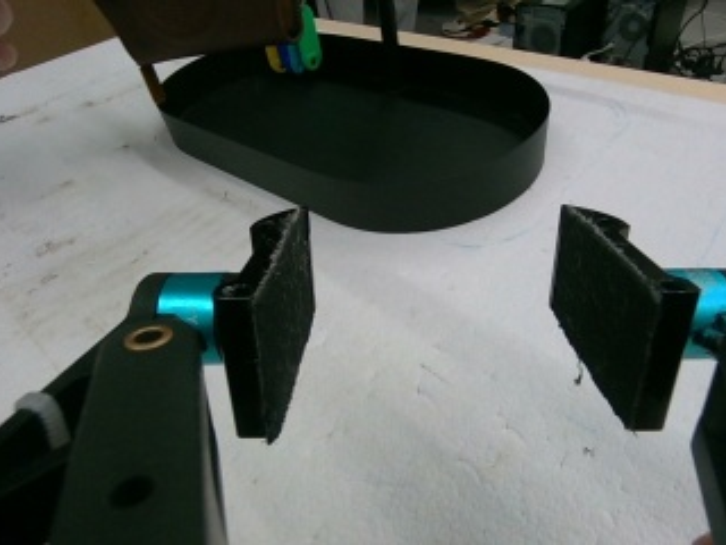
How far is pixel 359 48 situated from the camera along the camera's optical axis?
0.39 metres

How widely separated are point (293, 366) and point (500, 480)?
91mm

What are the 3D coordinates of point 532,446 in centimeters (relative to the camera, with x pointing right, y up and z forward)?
(5.6, -5.7, 15.8)

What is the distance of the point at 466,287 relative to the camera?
0.708ft

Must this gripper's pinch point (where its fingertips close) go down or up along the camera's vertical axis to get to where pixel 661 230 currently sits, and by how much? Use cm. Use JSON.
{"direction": "up", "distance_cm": 2.6}

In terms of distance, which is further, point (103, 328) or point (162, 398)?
point (103, 328)

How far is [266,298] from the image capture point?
8.4cm

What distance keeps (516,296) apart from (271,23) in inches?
6.93

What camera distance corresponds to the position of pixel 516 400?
17.1cm

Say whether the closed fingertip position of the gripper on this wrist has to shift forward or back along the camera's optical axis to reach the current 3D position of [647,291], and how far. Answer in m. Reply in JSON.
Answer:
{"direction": "back", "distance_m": 0.038}

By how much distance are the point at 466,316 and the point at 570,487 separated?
77 mm

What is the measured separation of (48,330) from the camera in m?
0.24

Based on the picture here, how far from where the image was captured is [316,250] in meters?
0.25

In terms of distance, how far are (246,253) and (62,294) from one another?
3.75 inches

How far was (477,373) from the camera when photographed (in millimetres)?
182

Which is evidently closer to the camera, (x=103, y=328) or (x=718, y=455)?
(x=718, y=455)

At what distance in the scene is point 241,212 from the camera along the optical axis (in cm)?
28.8

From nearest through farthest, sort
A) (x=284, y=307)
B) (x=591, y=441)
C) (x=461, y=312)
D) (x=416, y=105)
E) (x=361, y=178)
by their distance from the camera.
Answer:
(x=284, y=307) → (x=591, y=441) → (x=461, y=312) → (x=361, y=178) → (x=416, y=105)

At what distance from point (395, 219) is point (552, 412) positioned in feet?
0.39

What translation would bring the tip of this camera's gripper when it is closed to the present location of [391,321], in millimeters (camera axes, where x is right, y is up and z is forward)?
(-4, -14, 97)

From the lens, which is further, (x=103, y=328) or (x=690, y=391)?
(x=103, y=328)

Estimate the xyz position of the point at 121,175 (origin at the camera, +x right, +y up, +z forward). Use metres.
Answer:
(-0.163, 0.066, 0.345)

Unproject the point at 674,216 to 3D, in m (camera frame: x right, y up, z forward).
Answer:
(0.150, 0.027, 0.226)

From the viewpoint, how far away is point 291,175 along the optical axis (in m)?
0.27

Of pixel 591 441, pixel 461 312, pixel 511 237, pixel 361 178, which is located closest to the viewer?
pixel 591 441

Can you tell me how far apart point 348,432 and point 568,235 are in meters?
0.11

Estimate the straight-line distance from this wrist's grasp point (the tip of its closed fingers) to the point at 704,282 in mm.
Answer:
53
